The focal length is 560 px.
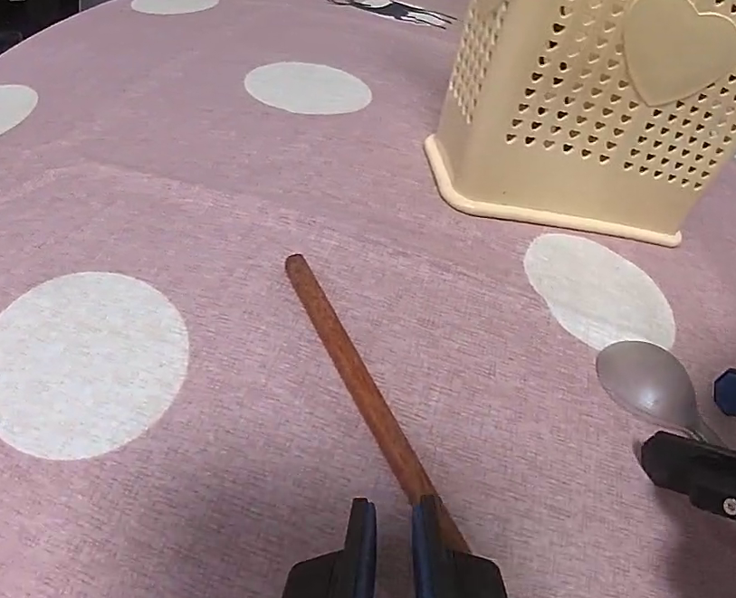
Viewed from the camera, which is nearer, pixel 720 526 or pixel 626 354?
pixel 720 526

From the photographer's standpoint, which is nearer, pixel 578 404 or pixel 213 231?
pixel 578 404

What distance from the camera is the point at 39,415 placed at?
133 mm

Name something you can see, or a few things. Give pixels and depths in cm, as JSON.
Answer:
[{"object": "wooden utensil", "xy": [361, 390], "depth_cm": 15.6}, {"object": "metal spoon", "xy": [650, 385], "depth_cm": 18.1}, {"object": "pink dotted tablecloth", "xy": [121, 200], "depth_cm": 20.0}, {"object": "cream utensil holder", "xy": [618, 73], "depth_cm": 18.4}]

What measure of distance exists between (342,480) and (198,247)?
98 millimetres

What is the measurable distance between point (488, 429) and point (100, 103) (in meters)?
0.242

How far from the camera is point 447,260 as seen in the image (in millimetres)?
205

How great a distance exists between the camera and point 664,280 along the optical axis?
0.754ft

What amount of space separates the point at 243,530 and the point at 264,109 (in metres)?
0.209

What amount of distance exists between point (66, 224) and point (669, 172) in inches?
9.88

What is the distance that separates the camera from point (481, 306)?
19.2cm

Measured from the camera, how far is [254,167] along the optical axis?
0.226 metres

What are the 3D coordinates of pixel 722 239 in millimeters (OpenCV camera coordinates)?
(204, -41, 275)

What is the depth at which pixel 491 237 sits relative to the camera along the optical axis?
221 millimetres

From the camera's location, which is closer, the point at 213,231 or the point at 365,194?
the point at 213,231

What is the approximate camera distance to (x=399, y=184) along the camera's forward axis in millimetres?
236

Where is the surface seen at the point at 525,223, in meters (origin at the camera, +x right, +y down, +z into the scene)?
(0.068, -0.034, 0.234)

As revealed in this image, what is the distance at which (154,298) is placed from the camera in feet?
0.554
